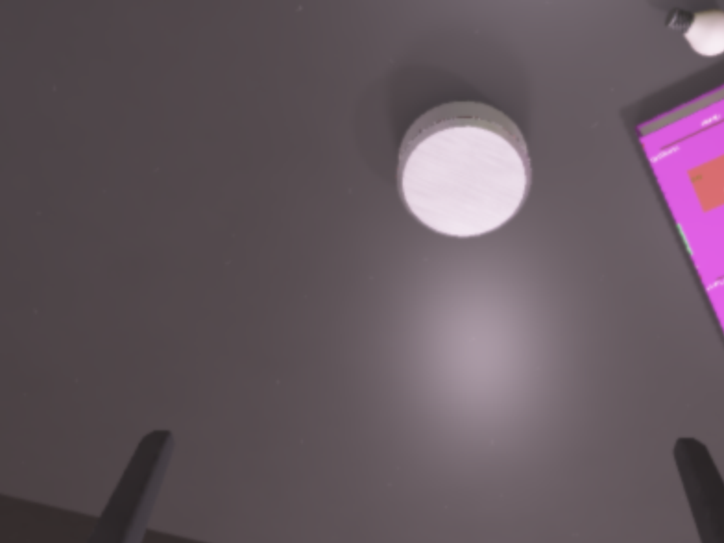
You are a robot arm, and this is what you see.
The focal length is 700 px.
Query: Can you tell how far the bulb at [702, 28] is from the camera? Answer in a sentence.
Result: The camera sees the bulb at [702, 28] at a depth of 37.8 cm.
Query: Along the viewing direction, how far away is the can at [464, 168]? Answer in a sentence.
Result: The can at [464, 168] sits 43.0 cm from the camera.
Query: Find the distance between point [394, 523] and the camera. Answer in a sentence.
Result: The estimated depth of point [394, 523] from the camera is 70.6 cm.
